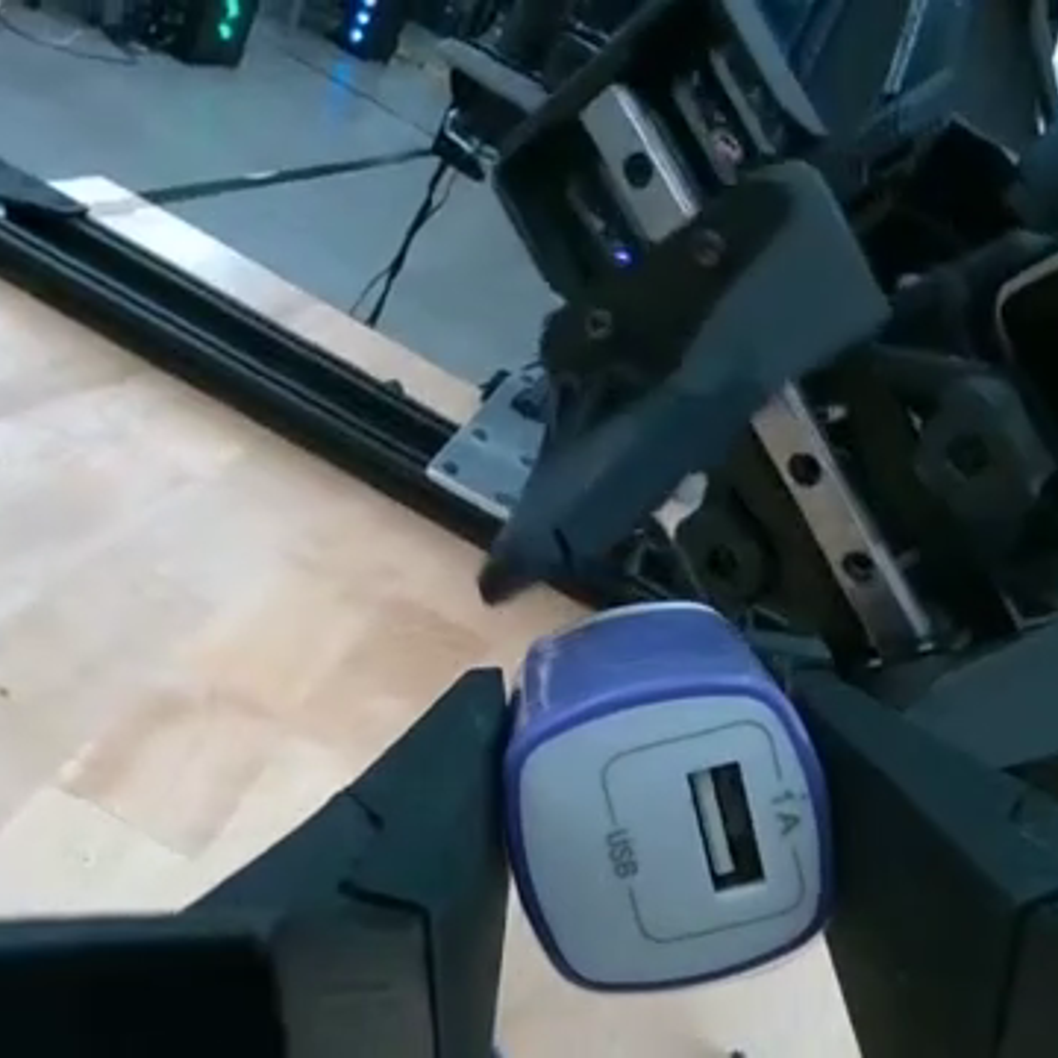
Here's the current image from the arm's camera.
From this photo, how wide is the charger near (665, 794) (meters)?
0.028 meters
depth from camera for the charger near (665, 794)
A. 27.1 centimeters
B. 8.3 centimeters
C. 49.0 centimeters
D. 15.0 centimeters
B
